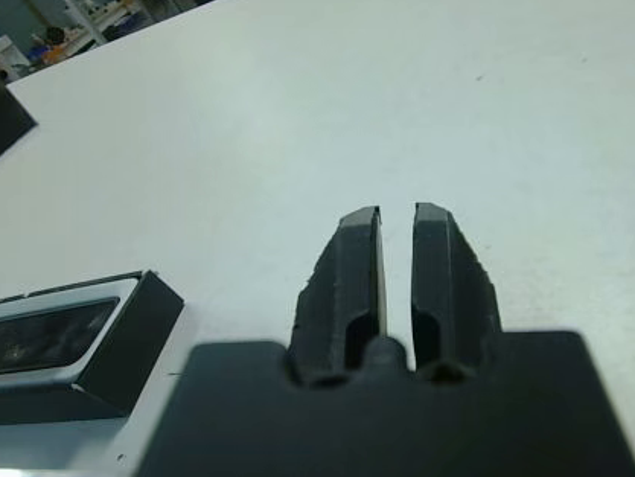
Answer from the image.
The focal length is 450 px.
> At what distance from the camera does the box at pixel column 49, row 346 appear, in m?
About 0.179 m.
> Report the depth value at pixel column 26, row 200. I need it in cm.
About 37.6 cm.
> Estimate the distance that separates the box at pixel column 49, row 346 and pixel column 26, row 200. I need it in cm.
About 24.0 cm.
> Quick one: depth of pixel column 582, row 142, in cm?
About 15.2 cm.
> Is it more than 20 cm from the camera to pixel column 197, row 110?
Yes.
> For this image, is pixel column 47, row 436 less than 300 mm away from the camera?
Yes.
